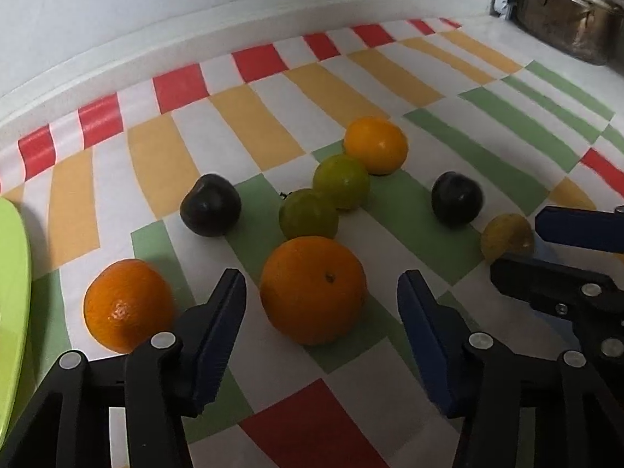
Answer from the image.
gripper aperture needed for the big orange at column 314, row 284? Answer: 3.9 cm
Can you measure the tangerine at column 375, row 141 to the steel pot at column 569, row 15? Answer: 43.4 cm
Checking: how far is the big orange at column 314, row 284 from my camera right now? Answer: 11.1 cm
